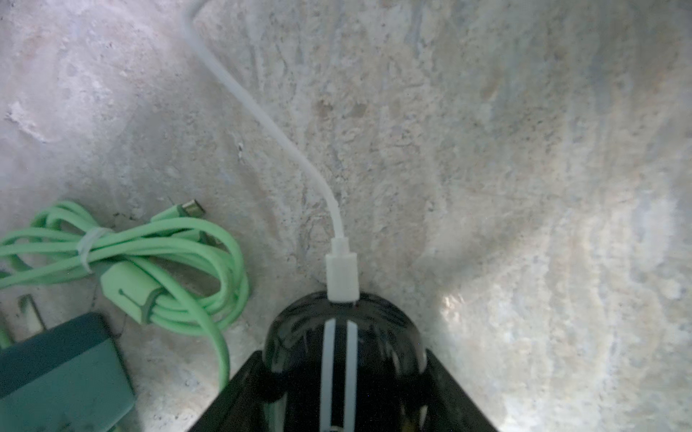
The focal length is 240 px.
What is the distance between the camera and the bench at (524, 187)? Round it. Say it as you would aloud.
three inches
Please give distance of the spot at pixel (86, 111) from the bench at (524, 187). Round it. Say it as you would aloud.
seven inches
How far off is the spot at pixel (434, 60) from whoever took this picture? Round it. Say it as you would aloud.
three inches
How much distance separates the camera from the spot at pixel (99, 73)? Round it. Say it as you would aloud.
four inches
